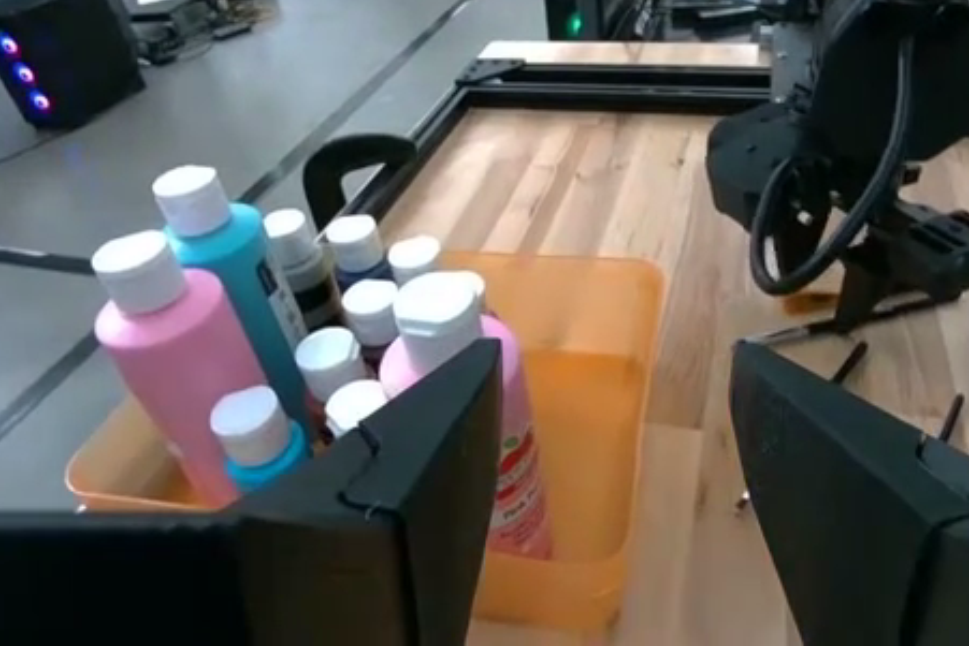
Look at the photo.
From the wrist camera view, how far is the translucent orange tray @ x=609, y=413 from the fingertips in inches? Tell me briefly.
11.4 inches, roughly.
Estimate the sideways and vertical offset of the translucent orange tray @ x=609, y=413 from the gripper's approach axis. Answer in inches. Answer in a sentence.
Shift 0.7 inches to the right and 6.2 inches down.
